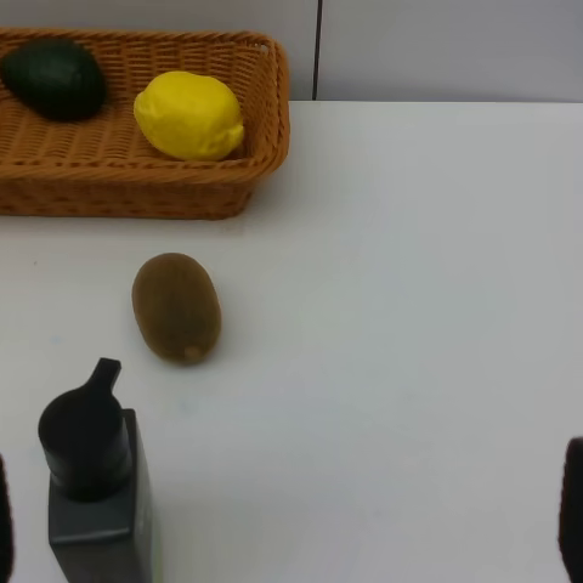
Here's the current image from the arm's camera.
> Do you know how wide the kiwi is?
5.2 cm.
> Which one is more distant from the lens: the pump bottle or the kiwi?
The kiwi.
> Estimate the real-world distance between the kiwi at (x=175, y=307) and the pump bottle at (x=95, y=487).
18.3 cm.
